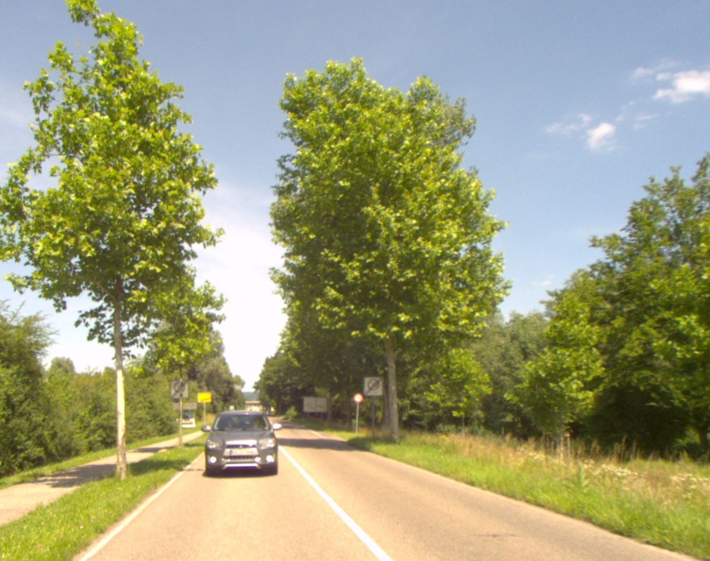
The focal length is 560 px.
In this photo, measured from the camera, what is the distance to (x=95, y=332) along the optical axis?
40.8 feet

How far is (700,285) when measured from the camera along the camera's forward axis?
14.7 metres

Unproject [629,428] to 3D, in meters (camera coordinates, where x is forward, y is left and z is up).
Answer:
(33.31, -14.65, -8.35)

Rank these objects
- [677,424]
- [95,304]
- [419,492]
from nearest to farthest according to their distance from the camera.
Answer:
[419,492]
[95,304]
[677,424]

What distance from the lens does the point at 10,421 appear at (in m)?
15.7

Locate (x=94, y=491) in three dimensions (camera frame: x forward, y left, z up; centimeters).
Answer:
(1095, 570, -447)

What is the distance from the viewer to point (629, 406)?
33.8 meters

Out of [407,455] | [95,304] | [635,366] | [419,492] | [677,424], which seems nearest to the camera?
[419,492]

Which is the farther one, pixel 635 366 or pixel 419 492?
pixel 635 366

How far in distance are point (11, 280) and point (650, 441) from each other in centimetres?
3360

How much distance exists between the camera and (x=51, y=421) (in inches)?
718

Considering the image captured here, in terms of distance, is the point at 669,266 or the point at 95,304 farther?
the point at 669,266

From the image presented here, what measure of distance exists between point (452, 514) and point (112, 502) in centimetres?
598

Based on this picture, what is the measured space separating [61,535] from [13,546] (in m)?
0.68

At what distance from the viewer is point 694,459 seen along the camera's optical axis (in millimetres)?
32947

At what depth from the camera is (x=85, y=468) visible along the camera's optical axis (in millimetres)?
16861

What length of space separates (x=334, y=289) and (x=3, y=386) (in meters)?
12.9

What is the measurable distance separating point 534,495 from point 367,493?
2.98 m

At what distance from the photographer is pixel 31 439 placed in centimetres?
1667

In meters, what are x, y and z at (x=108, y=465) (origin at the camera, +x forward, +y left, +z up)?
(17.70, 8.60, -6.21)

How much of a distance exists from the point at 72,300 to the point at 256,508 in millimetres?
6273

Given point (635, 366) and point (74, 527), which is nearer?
point (74, 527)

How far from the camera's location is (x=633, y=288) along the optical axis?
32973mm
